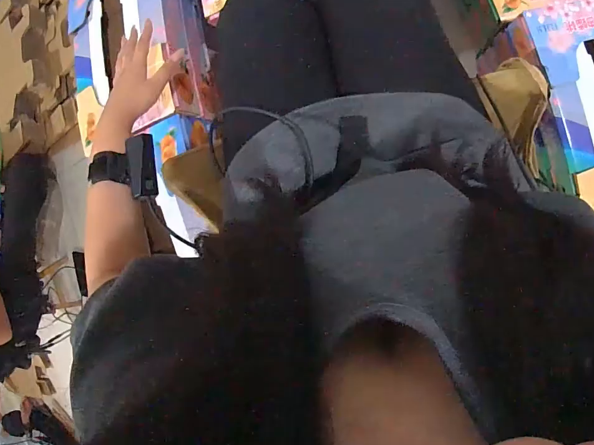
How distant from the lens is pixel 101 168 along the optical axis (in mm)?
403

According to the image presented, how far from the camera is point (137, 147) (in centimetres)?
39.7

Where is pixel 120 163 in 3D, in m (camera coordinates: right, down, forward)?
(-0.209, -0.059, 0.408)

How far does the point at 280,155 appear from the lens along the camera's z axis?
43.0 centimetres

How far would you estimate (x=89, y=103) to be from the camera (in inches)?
25.68

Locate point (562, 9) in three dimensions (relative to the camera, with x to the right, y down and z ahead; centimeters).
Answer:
(38.8, -32.0, 40.7)

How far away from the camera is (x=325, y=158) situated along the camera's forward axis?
0.43 metres

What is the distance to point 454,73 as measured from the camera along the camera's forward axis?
0.42 meters

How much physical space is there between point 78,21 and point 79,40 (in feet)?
0.14

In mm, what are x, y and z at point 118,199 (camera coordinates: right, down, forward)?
(-201, -19, 394)

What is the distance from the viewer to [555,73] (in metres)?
0.43

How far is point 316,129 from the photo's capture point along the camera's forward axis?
0.42 m

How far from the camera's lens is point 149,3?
60.5 centimetres
